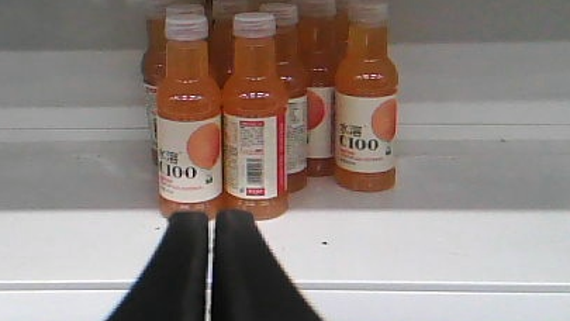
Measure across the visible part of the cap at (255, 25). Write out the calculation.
Actual size ≈ 3.8 cm
Endpoints: (234, 25), (275, 25)
Size in the image = 275 - 234 = 41 px
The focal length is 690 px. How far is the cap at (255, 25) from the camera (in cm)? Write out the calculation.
Depth = focal length × actual size / size in the image = 690 × 3.8 / 41 = 64.0 cm
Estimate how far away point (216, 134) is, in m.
0.655
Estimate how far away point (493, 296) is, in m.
0.550
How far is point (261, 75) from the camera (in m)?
0.646
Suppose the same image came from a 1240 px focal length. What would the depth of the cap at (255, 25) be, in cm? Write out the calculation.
Depth = focal length × actual size / size in the image = 1240 × 3.8 / 41 = 114.9 cm
